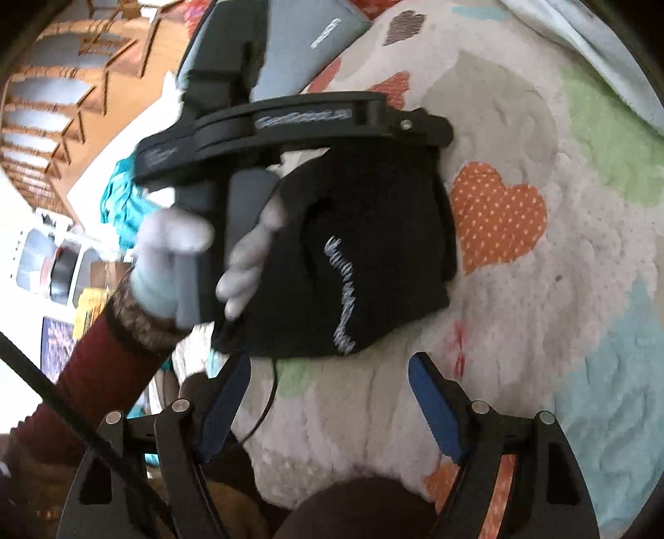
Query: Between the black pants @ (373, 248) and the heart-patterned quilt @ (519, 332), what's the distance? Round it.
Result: Approximately 3 inches
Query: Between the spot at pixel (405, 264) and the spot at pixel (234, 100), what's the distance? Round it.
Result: Approximately 5 inches
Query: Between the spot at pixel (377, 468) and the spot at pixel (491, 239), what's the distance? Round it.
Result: Approximately 6 inches
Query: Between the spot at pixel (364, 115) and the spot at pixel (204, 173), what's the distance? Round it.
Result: Approximately 3 inches
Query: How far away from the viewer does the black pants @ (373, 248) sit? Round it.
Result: Approximately 5 inches
